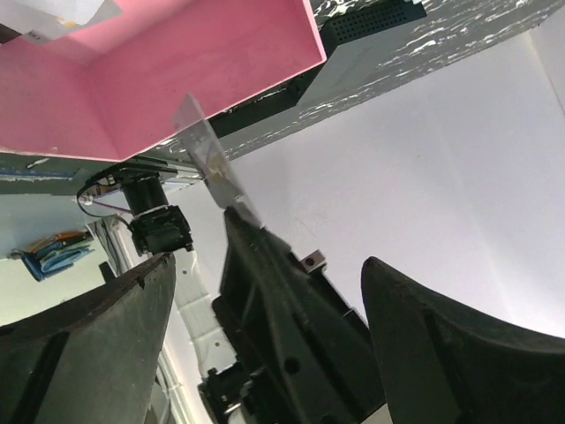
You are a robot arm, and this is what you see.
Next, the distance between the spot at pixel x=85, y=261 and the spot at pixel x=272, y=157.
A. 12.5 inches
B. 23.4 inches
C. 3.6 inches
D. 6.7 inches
B.
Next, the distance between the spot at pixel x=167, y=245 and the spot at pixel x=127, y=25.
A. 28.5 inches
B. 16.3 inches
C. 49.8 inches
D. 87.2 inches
B.
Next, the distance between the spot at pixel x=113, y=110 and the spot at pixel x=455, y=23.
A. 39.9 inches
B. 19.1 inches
B.
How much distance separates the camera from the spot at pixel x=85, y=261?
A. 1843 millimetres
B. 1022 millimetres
B.
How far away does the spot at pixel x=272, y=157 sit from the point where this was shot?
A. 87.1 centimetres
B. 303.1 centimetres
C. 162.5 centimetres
A.
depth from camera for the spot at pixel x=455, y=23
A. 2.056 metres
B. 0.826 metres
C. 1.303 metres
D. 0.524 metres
D.
